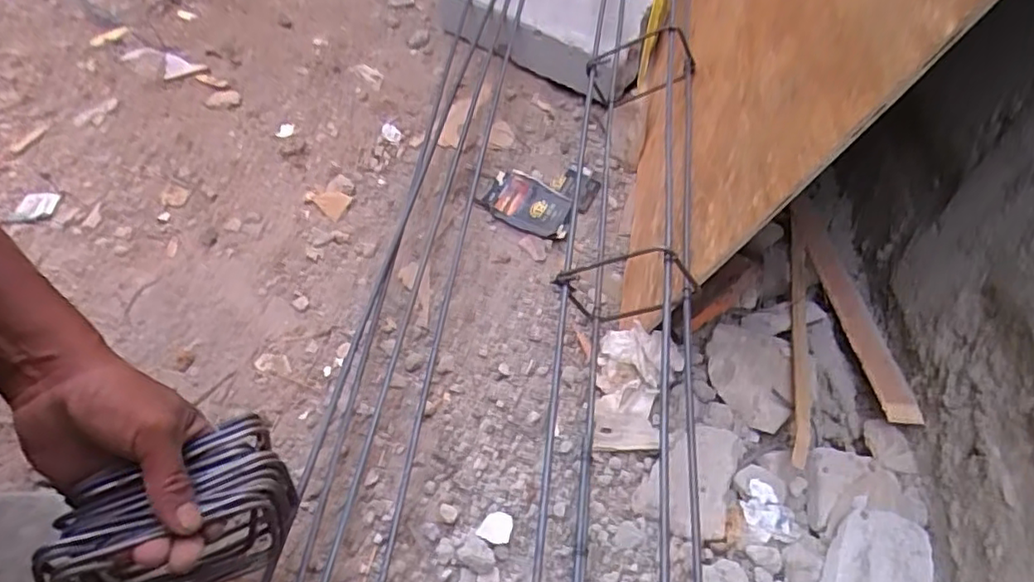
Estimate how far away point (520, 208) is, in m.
0.772
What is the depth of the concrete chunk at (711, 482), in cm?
56.2
